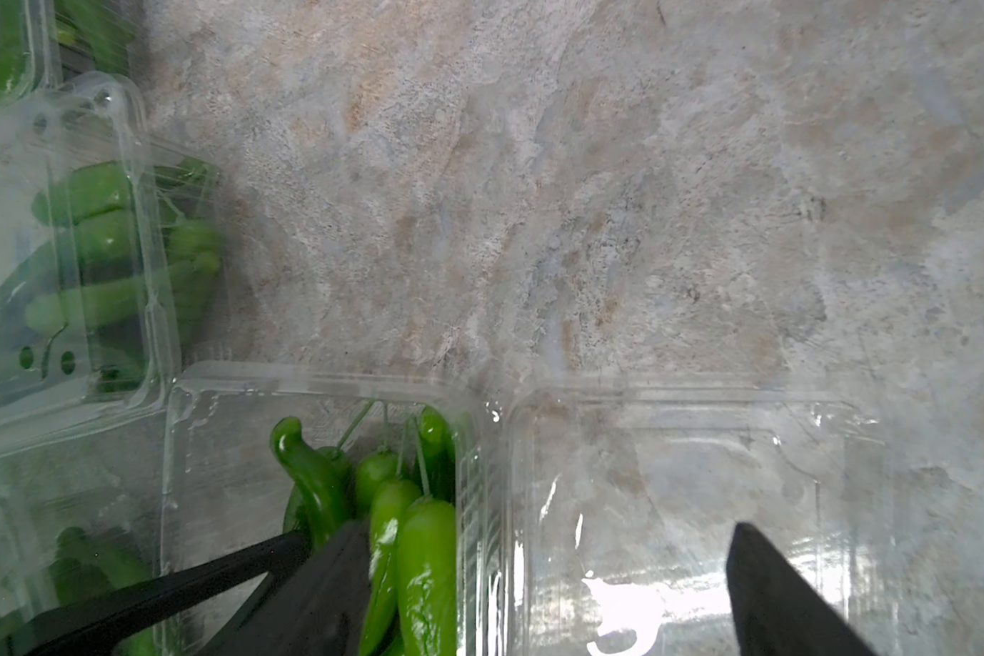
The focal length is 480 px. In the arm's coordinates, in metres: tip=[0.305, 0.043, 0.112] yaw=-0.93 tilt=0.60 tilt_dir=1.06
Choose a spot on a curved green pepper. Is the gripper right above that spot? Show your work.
Curved green pepper: pixel (426, 547)
Going straight down, the gripper lands at: (627, 432)
Error right in the picture: about -0.068 m
Error up in the picture: about -0.036 m
Picture right, in the arm's axes = (cos(yaw), sin(yaw)) = (cos(-0.93), sin(-0.93)) = (0.598, -0.802)
Picture up, in the arm's axes = (-sin(yaw), cos(yaw)) = (0.802, 0.598)
Move = error right * picture right + error up * picture up = -0.068 * (0.598, -0.802) + (-0.036) * (0.802, 0.598) = (-0.070, 0.033) m
Target = tip + move = (0.305, 0.043) + (-0.070, 0.033) = (0.235, 0.076) m
Distance to move = sqrt((-0.070)^2 + 0.033^2) = 0.077 m
Lined up (within 0.02 m)? 0.077 >= 0.02, so no
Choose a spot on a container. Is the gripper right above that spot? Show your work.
Container: pixel (41, 353)
Going straight down, the gripper lands at: (627, 432)
Error right in the picture: about -0.205 m
Error up in the picture: about 0.027 m
Picture right, in the arm's axes = (cos(yaw), sin(yaw)) = (cos(-0.93), sin(-0.93)) = (0.598, -0.802)
Picture up, in the arm's axes = (-sin(yaw), cos(yaw)) = (0.802, 0.598)
Move = error right * picture right + error up * picture up = -0.205 * (0.598, -0.802) + 0.027 * (0.802, 0.598) = (-0.101, 0.181) m
Target = tip + move = (0.305, 0.043) + (-0.101, 0.181) = (0.204, 0.224) m
Distance to move = sqrt((-0.101)^2 + 0.181^2) = 0.207 m
Lined up (within 0.02 m)? 0.207 >= 0.02, so no
